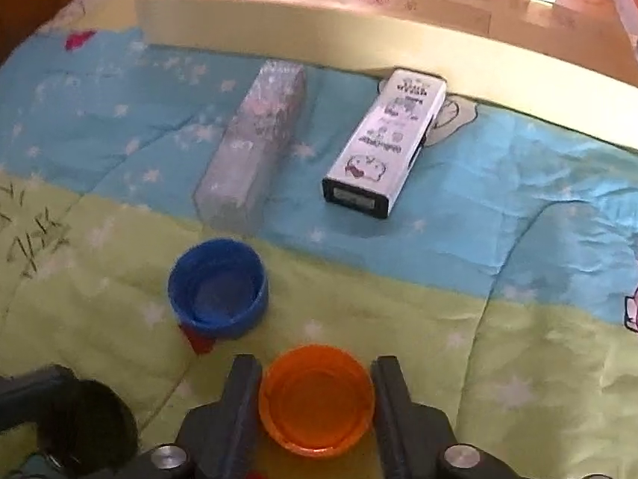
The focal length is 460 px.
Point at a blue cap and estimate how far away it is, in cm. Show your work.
Pixel: (219, 289)
Opposite edges: (172, 308), (266, 272)
Apparent size = sqrt((266 - 172)^2 + (308 - 272)^2) = 101 px
Physical size ≈ 3.1 cm
Depth = focal length * physical size / apparent size = 460 * 3.1 / 101 = 14.1 cm
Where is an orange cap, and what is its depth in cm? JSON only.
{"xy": [316, 398], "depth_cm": 11.7}
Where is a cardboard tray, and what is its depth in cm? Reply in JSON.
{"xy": [403, 44], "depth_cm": 18.8}
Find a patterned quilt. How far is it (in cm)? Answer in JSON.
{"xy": [589, 261], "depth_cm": 14.7}
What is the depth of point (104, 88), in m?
0.211
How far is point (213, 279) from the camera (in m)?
0.143
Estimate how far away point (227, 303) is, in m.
0.140
